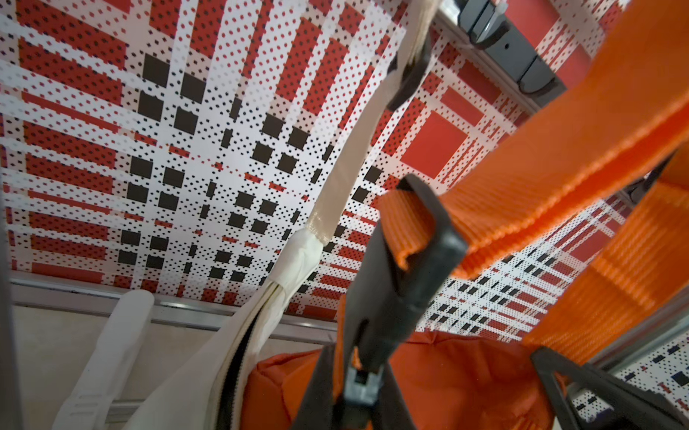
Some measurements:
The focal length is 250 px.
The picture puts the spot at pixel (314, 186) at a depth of 34.0 cm.
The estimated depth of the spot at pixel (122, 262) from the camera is 34.8 cm.
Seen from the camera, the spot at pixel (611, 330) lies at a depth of 16.6 cm.
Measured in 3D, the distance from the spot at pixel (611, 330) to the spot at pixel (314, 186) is 30.2 cm.
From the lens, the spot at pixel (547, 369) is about 19.0 cm away.
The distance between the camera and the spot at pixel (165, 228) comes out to 33.5 cm.
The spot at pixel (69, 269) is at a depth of 33.5 cm.
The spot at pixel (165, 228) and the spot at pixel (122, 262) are 8.1 cm apart.
